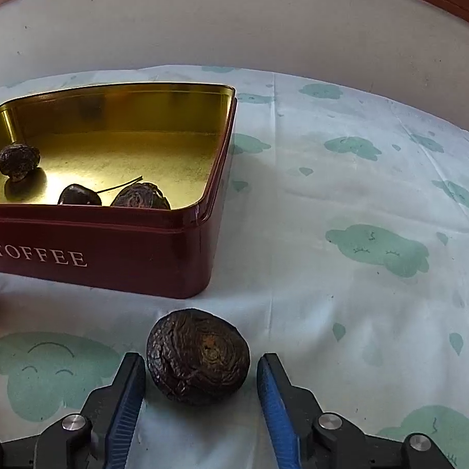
The real-world width of the wrinkled dark brown fruit is close to 3.8 centimetres.
Between the dark red tin and the wrinkled dark brown fruit, the nearer to the camera turns out to be the wrinkled dark brown fruit.
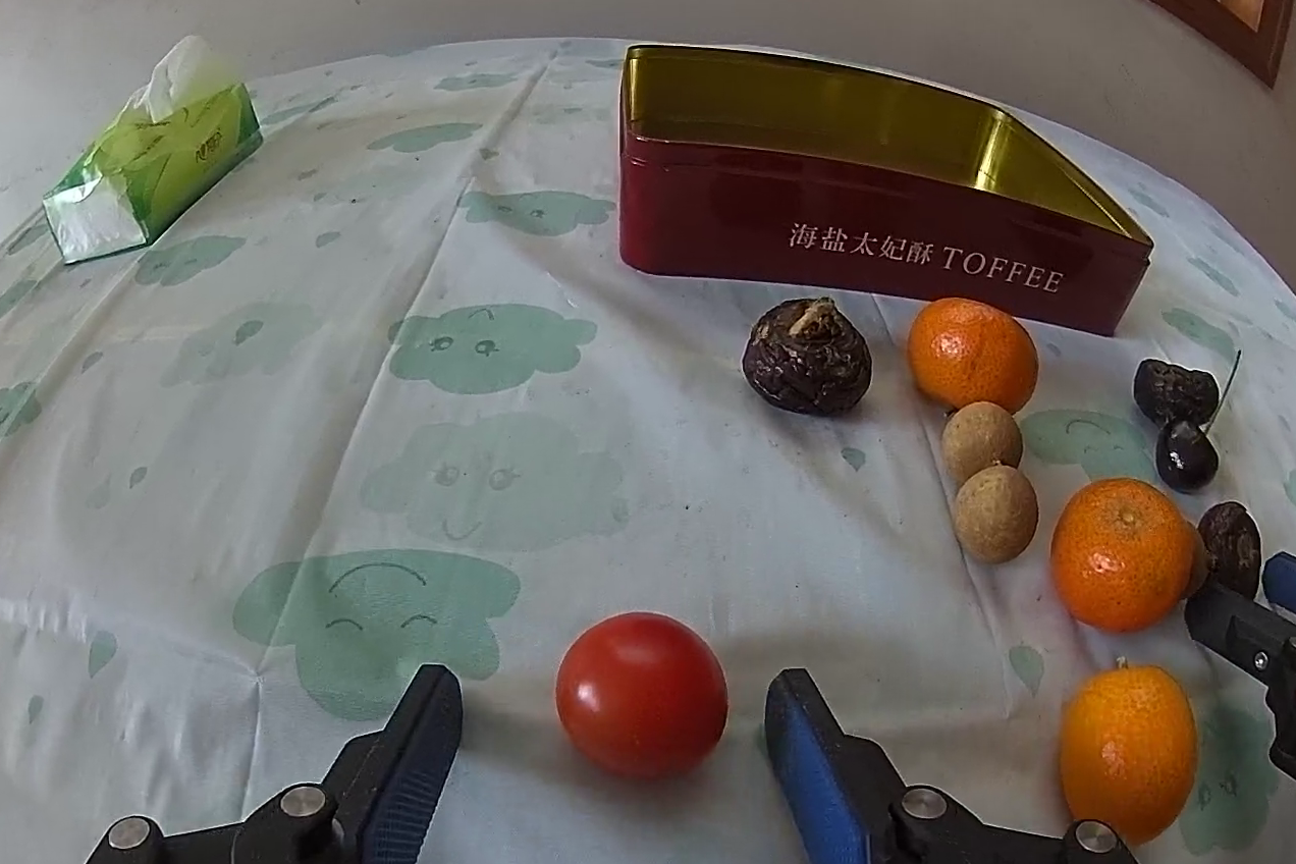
The real-world width of the red tomato is close to 3.1 centimetres.
Between the green tissue pack and the red tomato, the nearer to the camera turns out to be the red tomato.
